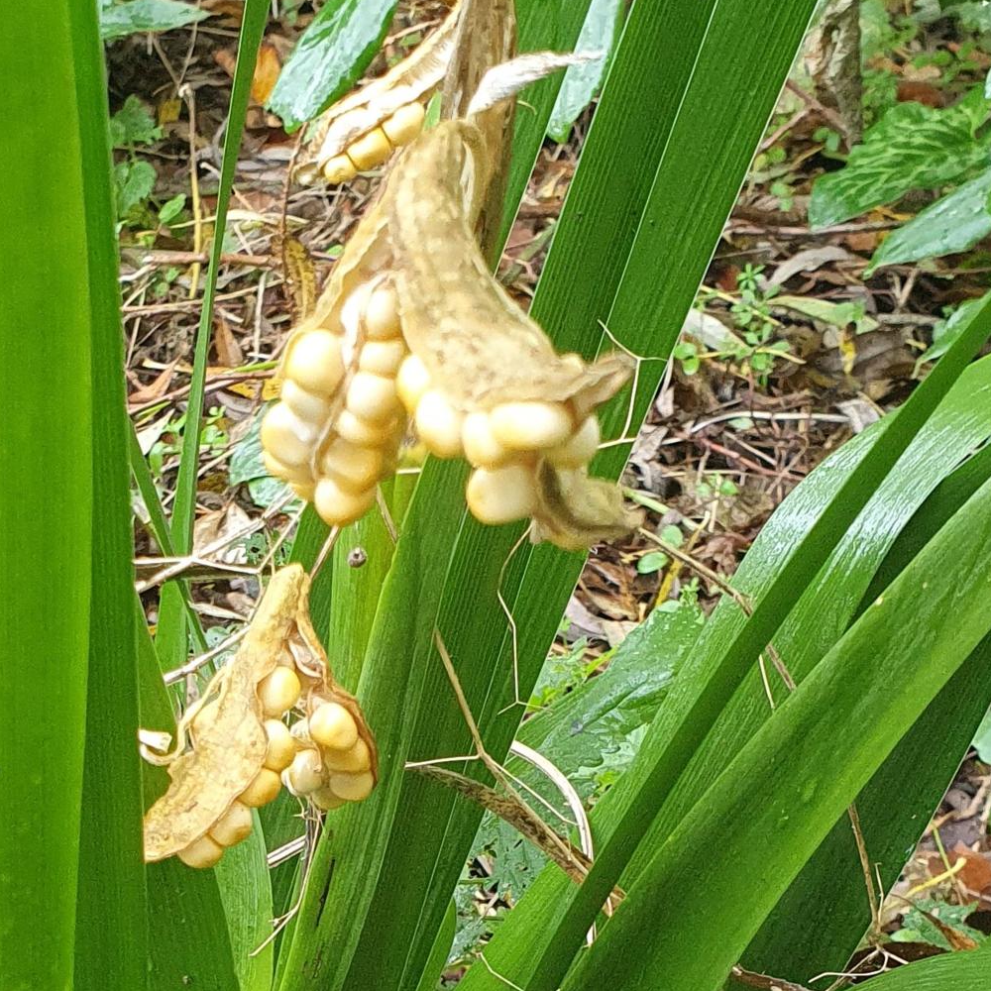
### Kindly provide the distance between the dried seed pod at pixel 253,730 and the glossy dark green leaf at pixel 973,208.
around 18.2 inches

### Which one is more in the foreground, the spot at 30,853 or the glossy dark green leaf at pixel 973,208?
the spot at 30,853

### I want the one farther from the camera, the dried seed pod at pixel 253,730 or the cluster of white seeds at pixel 340,408.
the dried seed pod

### Work out which of the spot at 113,918 and the spot at 352,330 is closer to the camera.
the spot at 352,330

### In this picture, how far from the camera is the spot at 184,843?
around 11.2 inches

